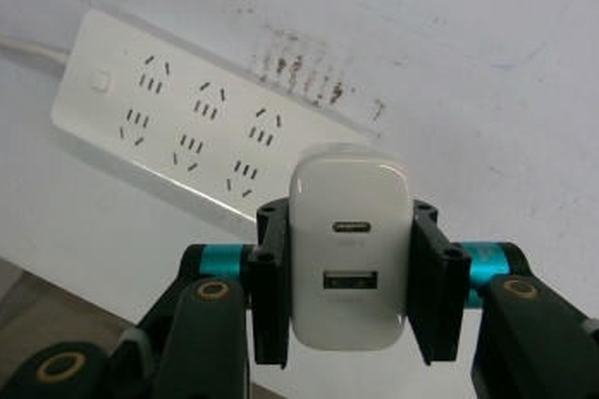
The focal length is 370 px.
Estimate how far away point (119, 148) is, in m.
0.26
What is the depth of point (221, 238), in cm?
29.3
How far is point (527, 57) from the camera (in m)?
0.26
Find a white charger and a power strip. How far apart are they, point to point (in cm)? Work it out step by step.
White charger: pixel (351, 200), depth ≈ 9.4 cm
Power strip: pixel (197, 124), depth ≈ 25.4 cm
Gap across the image ≈ 10.0 cm
Depth gap = 25.4 - 9.4 = 16.0 cm
Total distance = √(gap across the image² + depth gap²) = √(10.0² + 16.0²) = 18.9 cm
